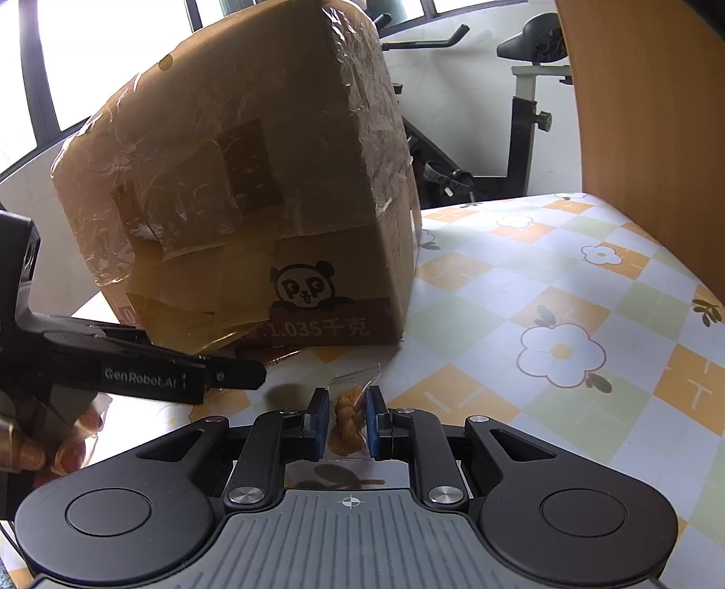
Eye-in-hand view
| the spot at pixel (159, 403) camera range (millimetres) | 234 |
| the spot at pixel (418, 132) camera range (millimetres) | 1009 |
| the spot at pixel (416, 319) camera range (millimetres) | 245 |
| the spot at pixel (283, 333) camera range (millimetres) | 245 |
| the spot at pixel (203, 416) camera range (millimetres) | 213 |
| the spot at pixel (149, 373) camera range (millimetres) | 128 |
